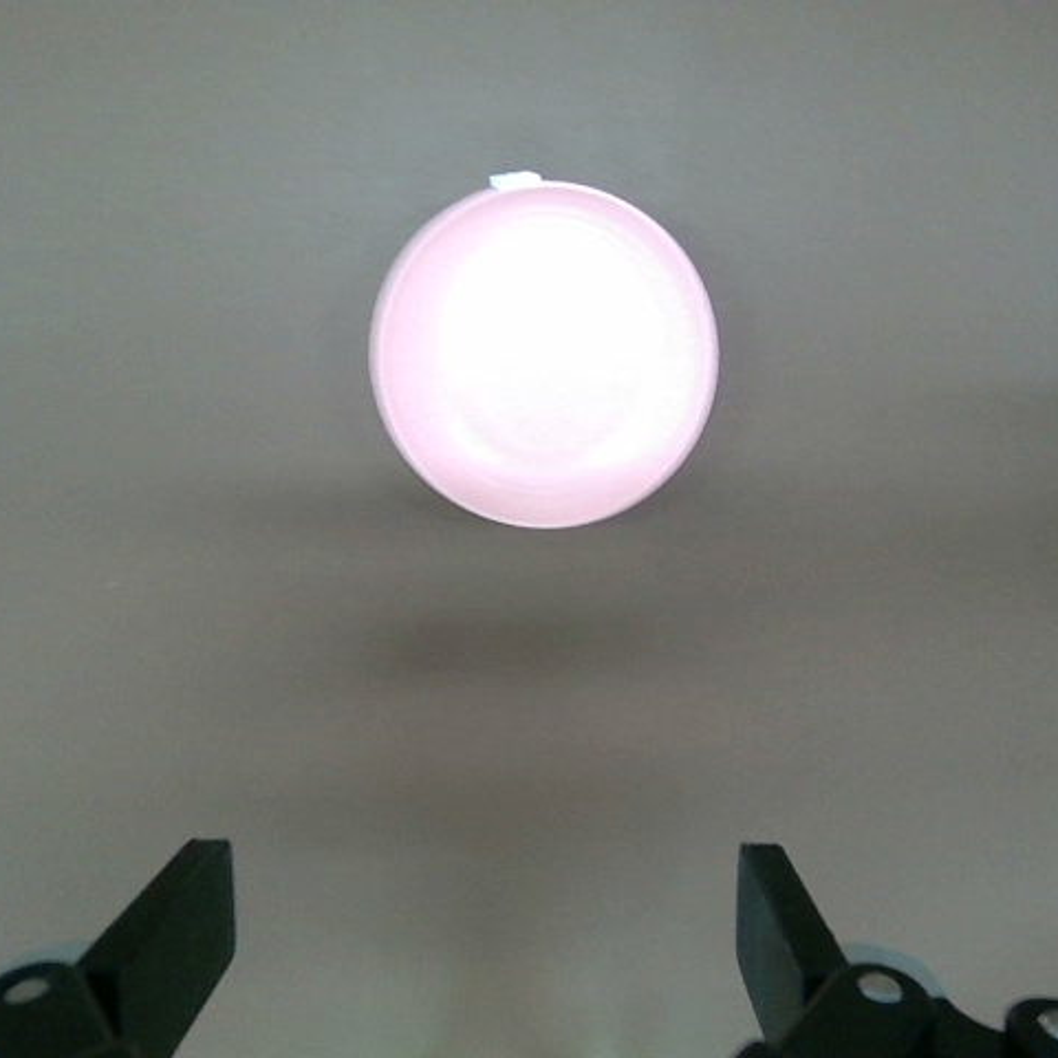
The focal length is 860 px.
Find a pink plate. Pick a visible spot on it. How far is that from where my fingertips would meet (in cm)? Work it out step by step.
Where the fingertips would meet: pixel (488, 861), depth ≈ 16.4 cm
Pink plate: pixel (543, 340), depth ≈ 51.0 cm
Ahead = object depth - fingertip depth = 51.0 - 16.4 = 34.6 cm
Right of the fingertips ≈ 1.1 cm
Down from the fingertips ≈ -18.0 cm
Straight-line distance = sqrt(ahead^2 + right^2 + down^2) = sqrt(34.6^2 + 1.1^2 + (-18.0)^2) = 39.0 cm
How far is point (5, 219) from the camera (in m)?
0.486
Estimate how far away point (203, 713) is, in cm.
56.6
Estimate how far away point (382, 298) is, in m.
0.505
